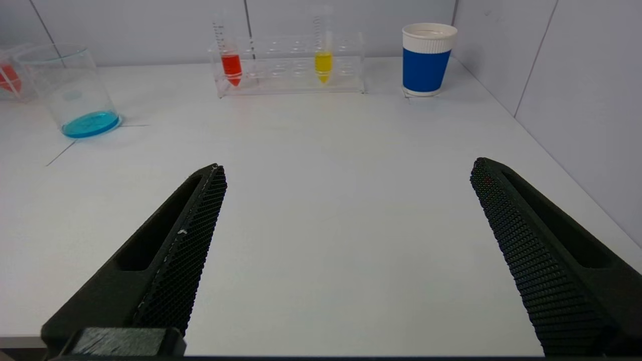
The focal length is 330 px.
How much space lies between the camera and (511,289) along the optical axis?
0.240 meters

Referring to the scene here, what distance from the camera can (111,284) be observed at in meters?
0.072

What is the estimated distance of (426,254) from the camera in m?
0.268

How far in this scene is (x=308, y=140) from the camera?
0.415 metres

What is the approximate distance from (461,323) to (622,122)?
228 mm

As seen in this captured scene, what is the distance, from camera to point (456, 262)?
0.260m

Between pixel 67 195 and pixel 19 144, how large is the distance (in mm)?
175

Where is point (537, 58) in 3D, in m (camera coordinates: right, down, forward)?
(0.257, -0.151, 0.389)

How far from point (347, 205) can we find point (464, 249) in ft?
0.362

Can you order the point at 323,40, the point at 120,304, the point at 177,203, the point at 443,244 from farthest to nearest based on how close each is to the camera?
the point at 323,40 → the point at 443,244 → the point at 177,203 → the point at 120,304

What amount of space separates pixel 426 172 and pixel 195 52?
1.800 feet

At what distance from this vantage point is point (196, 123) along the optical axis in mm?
463

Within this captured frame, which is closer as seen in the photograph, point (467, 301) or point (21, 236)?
point (467, 301)

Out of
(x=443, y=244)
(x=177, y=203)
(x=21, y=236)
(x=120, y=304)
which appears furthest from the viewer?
(x=21, y=236)

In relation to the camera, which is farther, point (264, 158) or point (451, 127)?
point (451, 127)

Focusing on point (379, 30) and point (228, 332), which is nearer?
point (228, 332)

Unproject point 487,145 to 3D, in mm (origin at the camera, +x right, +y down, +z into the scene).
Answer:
(198, -48, 393)

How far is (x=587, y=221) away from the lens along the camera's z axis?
0.291m

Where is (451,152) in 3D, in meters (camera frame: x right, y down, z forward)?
(0.150, -0.038, 0.382)

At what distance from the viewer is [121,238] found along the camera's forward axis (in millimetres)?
294

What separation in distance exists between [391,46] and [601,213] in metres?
0.489

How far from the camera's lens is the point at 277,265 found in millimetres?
265

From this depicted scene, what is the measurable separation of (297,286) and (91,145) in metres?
0.360
